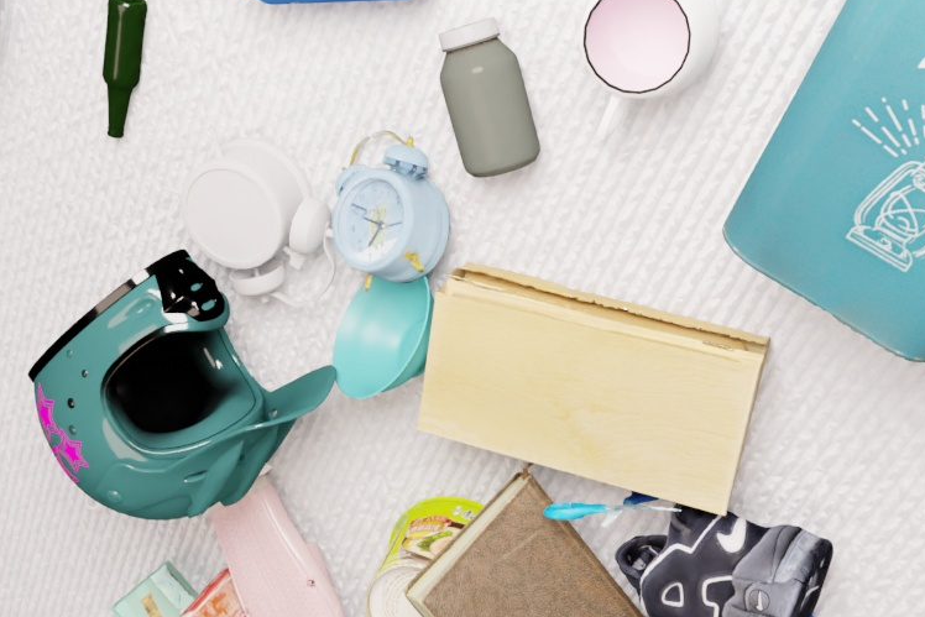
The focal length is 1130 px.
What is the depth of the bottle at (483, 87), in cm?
83.7
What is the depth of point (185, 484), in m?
1.127
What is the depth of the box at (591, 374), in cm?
87.7
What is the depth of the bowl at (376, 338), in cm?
94.0
